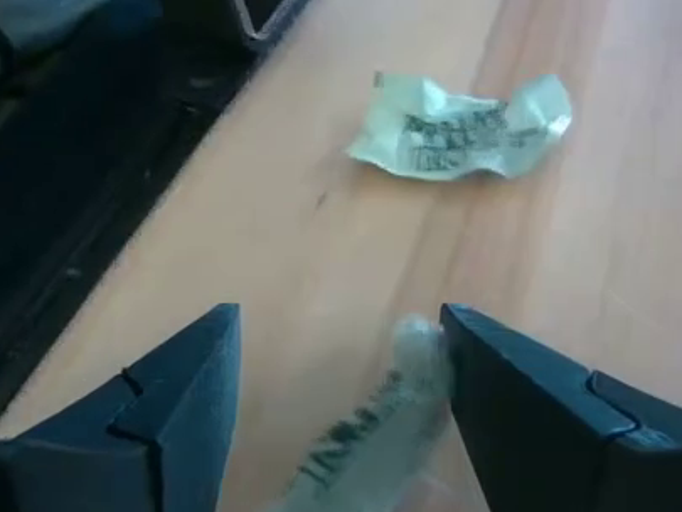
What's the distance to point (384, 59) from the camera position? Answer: about 0.171 metres
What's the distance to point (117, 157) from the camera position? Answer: about 0.155 metres
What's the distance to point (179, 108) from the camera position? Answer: about 0.164 metres
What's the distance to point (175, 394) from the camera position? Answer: about 0.069 metres
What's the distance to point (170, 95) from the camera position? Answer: about 0.165 metres
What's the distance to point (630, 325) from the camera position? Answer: about 0.118 metres
